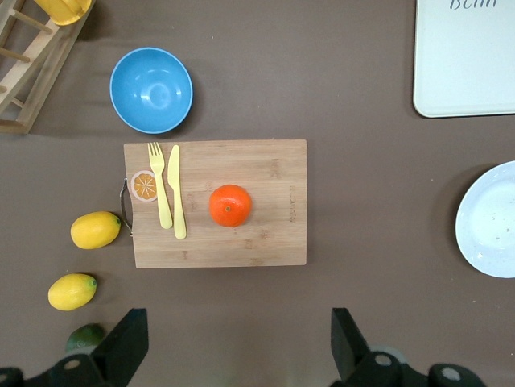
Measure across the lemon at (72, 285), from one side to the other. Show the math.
Actual size ≈ 6.3 cm
Opposite edges: (72, 273), (72, 309)
Apparent size = 309 - 273 = 36 px
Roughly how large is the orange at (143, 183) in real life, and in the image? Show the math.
Actual size ≈ 5.6 cm
Opposite edges: (143, 170), (143, 201)
Apparent size = 201 - 170 = 31 px
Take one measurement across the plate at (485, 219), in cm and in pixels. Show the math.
Actual size ≈ 19.1 cm
Opposite edges: (485, 173), (485, 272)
Apparent size = 272 - 173 = 99 px
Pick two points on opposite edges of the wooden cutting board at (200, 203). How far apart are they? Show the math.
Actual size ≈ 32.1 cm
Opposite edges: (132, 205), (306, 202)
Apparent size = √((306 - 132)² + (205 - 202)²) = 174 px
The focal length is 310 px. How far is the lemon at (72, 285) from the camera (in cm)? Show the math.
Distance from the camera = focal length · actual size / apparent size = 310 · 6.3 / 36 = 54.2 cm
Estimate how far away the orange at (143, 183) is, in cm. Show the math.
Distance from the camera = focal length · actual size / apparent size = 310 · 5.6 / 31 = 56.0 cm
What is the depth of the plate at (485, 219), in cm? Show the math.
Distance from the camera = focal length · actual size / apparent size = 310 · 19.1 / 99 = 59.8 cm
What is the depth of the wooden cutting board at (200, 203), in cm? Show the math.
Distance from the camera = focal length · actual size / apparent size = 310 · 32.1 / 174 = 57.2 cm
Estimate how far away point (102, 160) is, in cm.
57.4
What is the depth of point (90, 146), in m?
0.57
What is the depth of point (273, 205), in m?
0.58
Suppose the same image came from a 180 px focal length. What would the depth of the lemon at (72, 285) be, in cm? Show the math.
Distance from the camera = focal length · actual size / apparent size = 180 · 6.3 / 36 = 31.5 cm
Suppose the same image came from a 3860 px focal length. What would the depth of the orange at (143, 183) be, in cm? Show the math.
Distance from the camera = focal length · actual size / apparent size = 3860 · 5.6 / 31 = 697.3 cm
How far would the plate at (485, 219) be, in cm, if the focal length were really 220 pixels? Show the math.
Distance from the camera = focal length · actual size / apparent size = 220 · 19.1 / 99 = 42.4 cm
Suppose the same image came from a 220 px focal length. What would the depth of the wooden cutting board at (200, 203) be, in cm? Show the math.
Distance from the camera = focal length · actual size / apparent size = 220 · 32.1 / 174 = 40.6 cm
